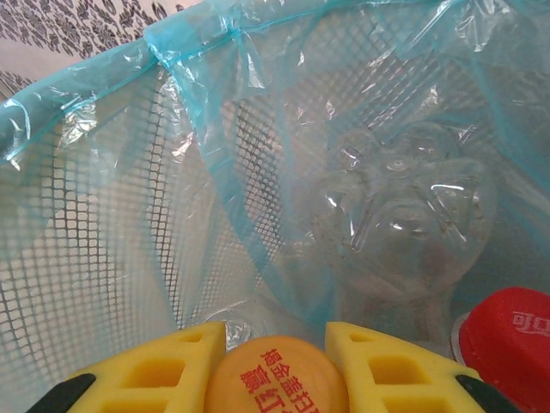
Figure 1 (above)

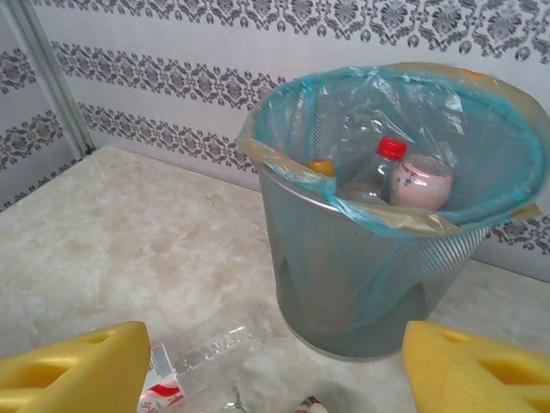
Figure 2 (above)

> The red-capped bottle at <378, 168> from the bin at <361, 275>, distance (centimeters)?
14.4
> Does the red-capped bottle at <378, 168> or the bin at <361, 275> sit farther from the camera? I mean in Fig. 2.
red-capped bottle
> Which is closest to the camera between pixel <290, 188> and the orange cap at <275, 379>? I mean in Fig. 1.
orange cap at <275, 379>
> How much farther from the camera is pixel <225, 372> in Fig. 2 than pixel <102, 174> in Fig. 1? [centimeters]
32.6
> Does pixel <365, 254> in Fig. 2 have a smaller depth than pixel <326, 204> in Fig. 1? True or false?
False.
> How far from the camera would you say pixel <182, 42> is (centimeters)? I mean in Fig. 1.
9.9
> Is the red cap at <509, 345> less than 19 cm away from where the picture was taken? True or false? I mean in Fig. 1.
True.
